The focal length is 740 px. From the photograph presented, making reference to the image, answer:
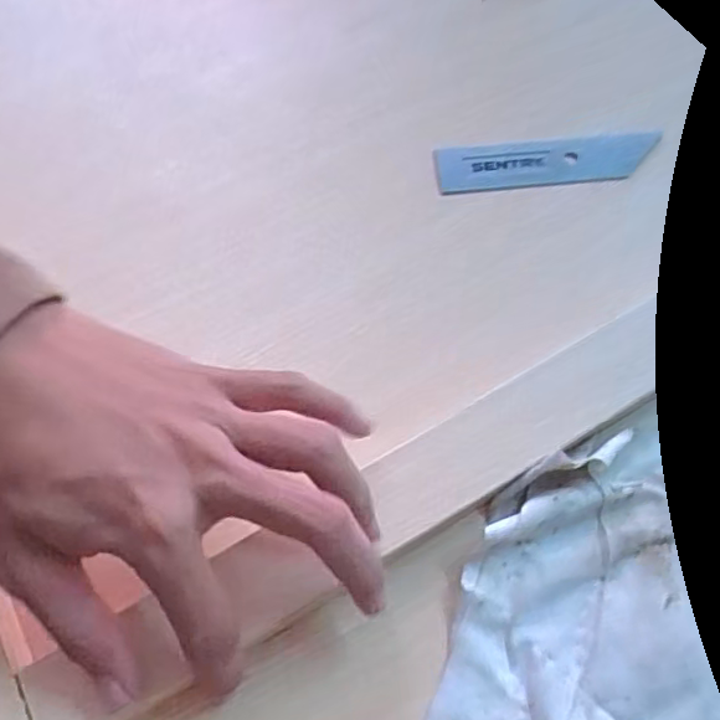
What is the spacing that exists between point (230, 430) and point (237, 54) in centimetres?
28.5

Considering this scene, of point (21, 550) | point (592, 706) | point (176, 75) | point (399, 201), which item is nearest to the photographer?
point (21, 550)

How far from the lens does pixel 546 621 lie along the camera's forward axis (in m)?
0.30

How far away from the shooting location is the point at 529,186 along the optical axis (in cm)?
41.3

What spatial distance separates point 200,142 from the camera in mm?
439

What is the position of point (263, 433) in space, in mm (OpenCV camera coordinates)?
(-36, 27, 272)

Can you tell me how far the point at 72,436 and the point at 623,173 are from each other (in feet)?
1.08

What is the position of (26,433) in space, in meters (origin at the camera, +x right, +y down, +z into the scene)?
(-0.109, 0.024, 0.241)

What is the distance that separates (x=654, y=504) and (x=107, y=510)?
0.739ft

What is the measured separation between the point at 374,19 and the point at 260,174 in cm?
13.6

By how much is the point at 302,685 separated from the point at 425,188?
262mm

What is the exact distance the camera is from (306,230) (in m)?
0.40

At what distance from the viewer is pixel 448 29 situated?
0.47 metres

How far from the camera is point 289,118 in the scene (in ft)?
1.43

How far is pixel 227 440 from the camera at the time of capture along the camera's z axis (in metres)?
0.27

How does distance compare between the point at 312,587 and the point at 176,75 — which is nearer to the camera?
the point at 312,587

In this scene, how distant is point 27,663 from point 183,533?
0.339ft

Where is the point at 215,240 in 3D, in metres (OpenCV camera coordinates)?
(-0.081, -0.067, 0.413)

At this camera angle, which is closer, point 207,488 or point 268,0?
point 207,488

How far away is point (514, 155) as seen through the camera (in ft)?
1.37

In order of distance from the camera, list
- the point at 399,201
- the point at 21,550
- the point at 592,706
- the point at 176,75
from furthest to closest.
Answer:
the point at 176,75
the point at 399,201
the point at 592,706
the point at 21,550

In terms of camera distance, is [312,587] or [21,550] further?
[312,587]

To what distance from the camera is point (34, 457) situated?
9.44 inches
